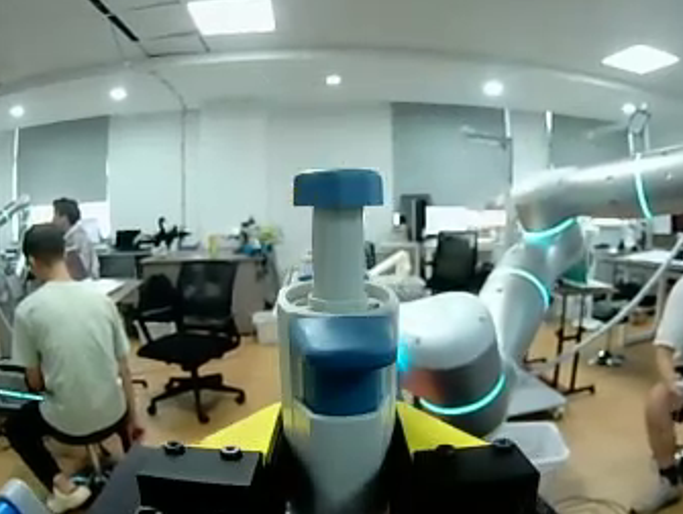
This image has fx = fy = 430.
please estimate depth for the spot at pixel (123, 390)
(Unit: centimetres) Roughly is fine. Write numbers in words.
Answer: one hundred fifty-six centimetres
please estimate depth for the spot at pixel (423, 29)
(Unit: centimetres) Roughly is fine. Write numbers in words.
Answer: three hundred nineteen centimetres
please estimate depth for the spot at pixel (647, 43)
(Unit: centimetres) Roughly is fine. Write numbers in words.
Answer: two hundred eighty centimetres
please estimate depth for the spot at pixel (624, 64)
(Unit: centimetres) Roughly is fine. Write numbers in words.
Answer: three hundred thirty-eight centimetres
